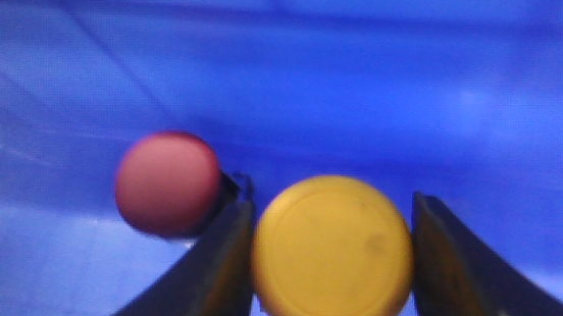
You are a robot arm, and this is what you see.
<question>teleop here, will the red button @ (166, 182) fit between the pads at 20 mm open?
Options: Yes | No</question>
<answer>No</answer>
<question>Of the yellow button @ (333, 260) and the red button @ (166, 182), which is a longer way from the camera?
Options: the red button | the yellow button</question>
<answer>the red button</answer>
